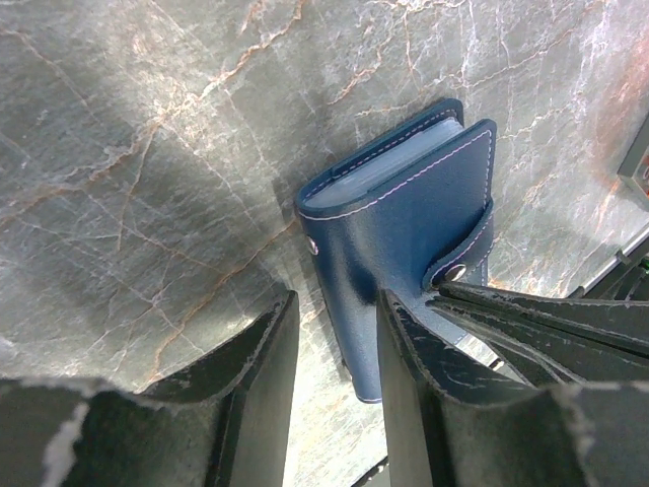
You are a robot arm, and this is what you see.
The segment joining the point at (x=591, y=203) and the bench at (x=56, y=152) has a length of 0.294 metres.
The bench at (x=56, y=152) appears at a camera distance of 0.094 metres.
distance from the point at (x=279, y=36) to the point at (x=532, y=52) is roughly 0.119 metres
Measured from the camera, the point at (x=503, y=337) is 0.145 metres away.
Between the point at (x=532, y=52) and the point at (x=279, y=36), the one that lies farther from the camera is the point at (x=532, y=52).
